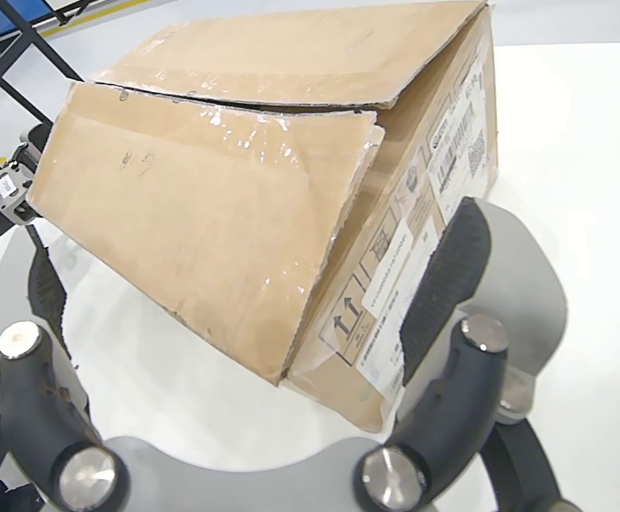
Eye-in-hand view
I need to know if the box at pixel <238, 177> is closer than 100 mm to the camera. No.
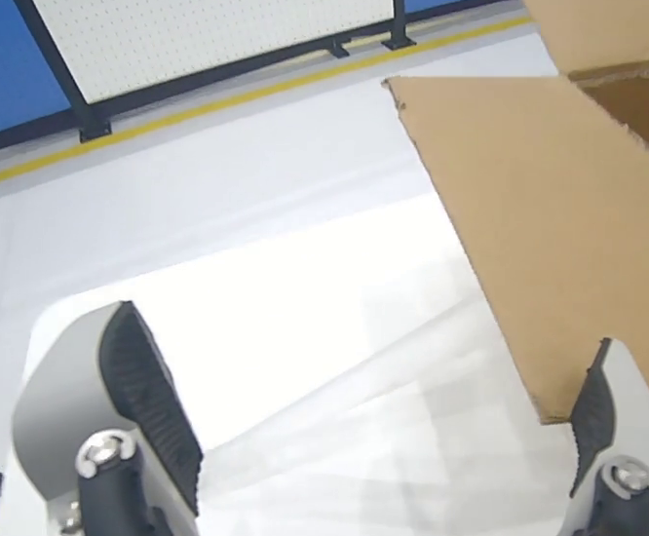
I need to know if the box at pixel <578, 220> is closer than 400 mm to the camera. Yes.
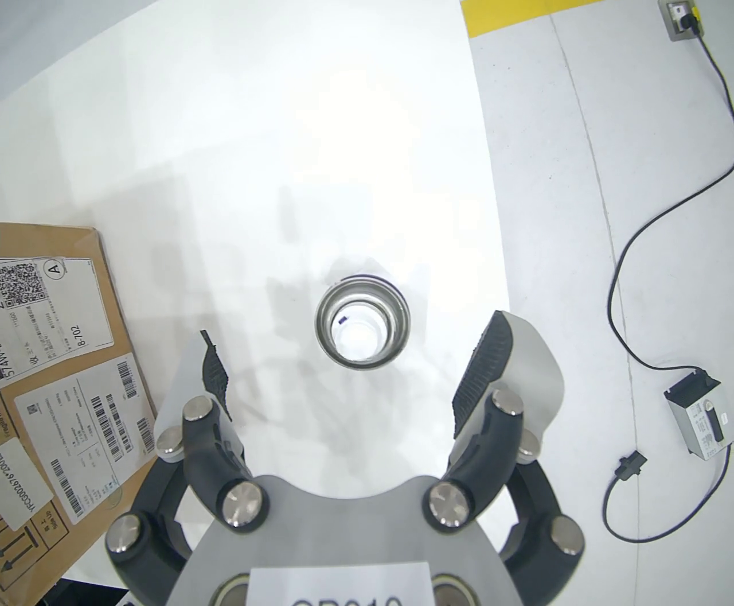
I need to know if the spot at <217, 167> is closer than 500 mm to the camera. Yes.
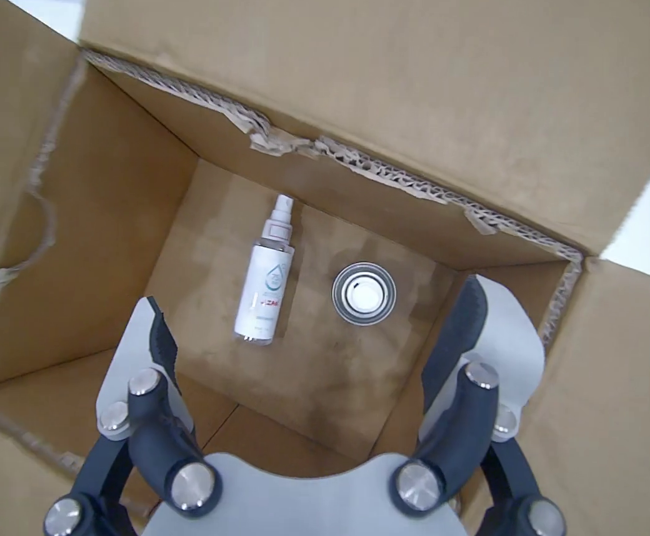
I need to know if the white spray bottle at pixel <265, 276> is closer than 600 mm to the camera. Yes.
